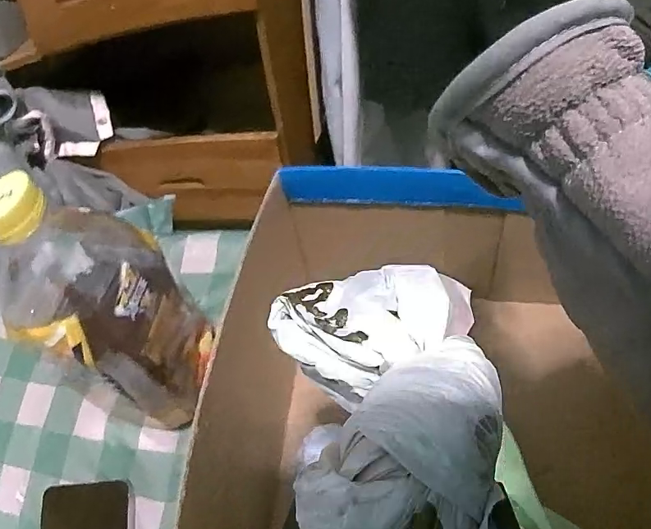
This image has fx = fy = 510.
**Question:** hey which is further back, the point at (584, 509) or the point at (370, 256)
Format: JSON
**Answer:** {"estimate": "point at (370, 256)"}

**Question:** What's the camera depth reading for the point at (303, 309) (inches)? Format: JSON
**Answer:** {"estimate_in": 5}

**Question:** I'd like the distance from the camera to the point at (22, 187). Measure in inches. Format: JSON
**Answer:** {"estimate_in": 7}

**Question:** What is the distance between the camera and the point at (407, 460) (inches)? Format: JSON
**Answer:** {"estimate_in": 3}

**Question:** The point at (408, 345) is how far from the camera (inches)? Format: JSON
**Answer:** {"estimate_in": 5}

